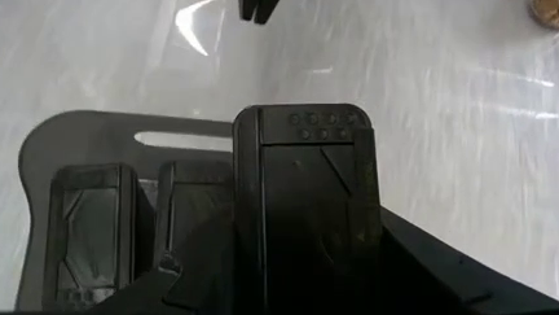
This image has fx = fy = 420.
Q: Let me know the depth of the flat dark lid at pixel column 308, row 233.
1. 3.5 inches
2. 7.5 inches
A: 1. 3.5 inches
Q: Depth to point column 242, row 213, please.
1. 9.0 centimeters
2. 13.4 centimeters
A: 1. 9.0 centimeters
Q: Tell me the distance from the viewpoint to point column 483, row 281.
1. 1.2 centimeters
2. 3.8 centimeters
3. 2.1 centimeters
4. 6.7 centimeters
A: 4. 6.7 centimeters
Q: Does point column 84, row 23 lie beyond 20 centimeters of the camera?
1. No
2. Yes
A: 2. Yes
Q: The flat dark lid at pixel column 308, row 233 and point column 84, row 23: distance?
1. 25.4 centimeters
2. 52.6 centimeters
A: 1. 25.4 centimeters
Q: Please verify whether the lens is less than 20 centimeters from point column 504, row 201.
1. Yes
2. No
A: 2. No
